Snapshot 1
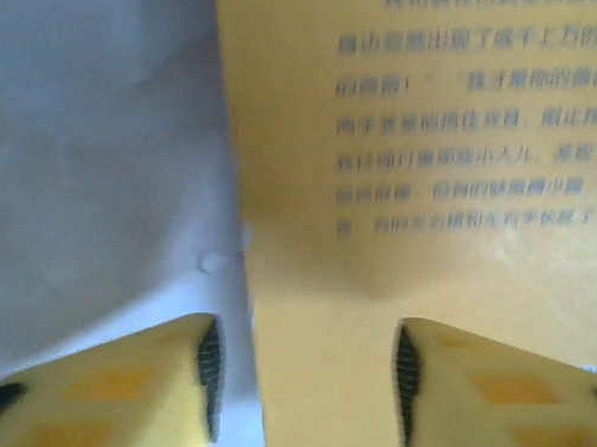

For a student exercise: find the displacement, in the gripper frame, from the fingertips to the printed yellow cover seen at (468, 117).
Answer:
Right: 2.6 centimetres, up: 4.4 centimetres, forward: 0.9 centimetres
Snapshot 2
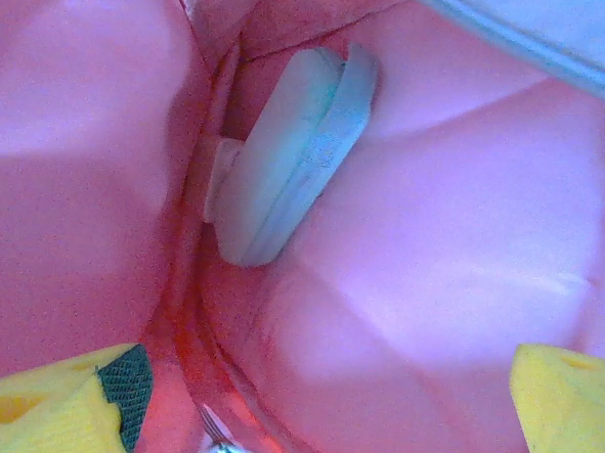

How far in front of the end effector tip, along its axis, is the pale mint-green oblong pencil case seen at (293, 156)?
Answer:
18.2 centimetres
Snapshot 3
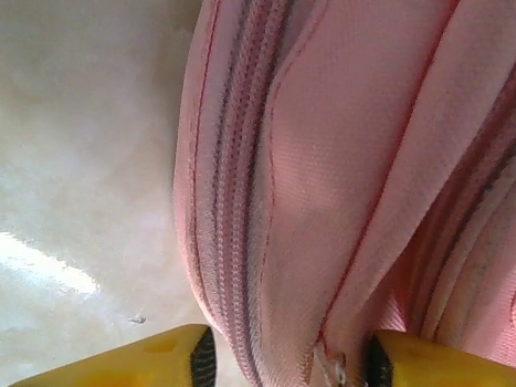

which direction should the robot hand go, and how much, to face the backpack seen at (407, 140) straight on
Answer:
Right: 1.8 centimetres, up: 4.6 centimetres
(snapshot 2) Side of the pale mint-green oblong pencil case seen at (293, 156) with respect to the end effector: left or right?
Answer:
Left
